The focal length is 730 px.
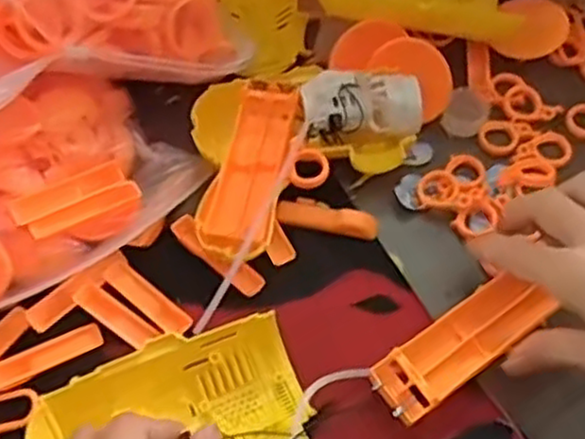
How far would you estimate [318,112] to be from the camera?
0.44m

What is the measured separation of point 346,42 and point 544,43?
0.14 metres

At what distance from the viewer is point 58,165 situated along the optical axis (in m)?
0.42

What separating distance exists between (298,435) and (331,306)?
8.4 cm

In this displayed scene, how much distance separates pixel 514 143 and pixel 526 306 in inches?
4.83

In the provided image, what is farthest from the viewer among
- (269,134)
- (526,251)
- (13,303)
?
(269,134)

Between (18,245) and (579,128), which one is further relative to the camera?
(579,128)

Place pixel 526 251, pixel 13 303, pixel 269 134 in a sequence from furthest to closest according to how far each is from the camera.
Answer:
pixel 269 134 > pixel 13 303 > pixel 526 251

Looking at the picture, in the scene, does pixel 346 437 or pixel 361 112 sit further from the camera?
pixel 361 112

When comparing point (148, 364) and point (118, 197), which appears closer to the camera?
point (148, 364)

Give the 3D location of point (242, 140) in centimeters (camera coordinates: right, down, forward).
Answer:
(-3.0, -4.7, 43.9)

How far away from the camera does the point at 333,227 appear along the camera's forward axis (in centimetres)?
42.9

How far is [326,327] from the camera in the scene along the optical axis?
15.66 inches

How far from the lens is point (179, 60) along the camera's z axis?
436 millimetres

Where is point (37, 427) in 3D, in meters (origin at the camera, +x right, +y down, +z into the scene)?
(-0.123, 0.100, 0.354)

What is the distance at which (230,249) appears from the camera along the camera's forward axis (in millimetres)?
401

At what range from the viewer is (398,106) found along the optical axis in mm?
432

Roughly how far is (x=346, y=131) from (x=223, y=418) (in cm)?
18.1

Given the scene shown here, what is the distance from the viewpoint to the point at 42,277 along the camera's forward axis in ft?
1.34

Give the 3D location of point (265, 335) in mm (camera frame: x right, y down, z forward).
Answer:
(-14, 61, 384)

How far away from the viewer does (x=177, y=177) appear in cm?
43.8

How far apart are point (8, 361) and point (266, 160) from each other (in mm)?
180

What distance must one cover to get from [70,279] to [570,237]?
0.27m
